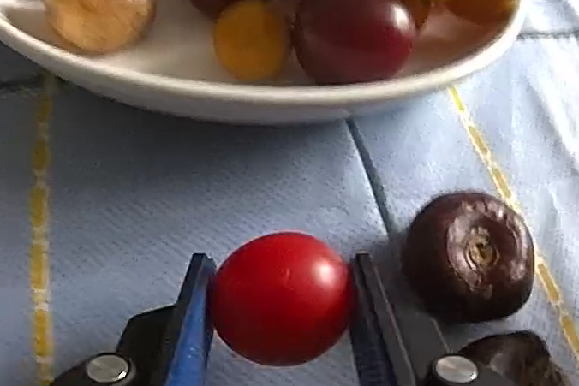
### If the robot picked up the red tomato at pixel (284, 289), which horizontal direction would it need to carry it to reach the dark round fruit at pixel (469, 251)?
right

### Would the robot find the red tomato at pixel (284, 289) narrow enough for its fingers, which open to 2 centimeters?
no

